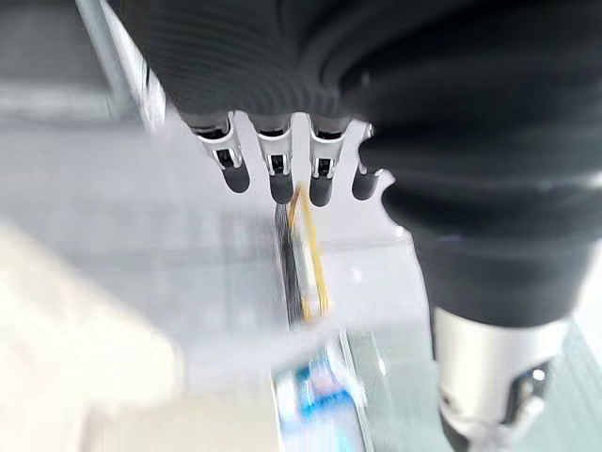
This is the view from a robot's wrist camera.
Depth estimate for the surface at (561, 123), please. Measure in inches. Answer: 1.8
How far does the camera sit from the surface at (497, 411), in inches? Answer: 4.0
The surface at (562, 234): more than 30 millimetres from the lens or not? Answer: yes
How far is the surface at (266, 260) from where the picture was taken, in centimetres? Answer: 62.2
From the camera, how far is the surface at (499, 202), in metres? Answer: 0.060
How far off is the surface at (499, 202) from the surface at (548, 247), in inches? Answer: 0.6
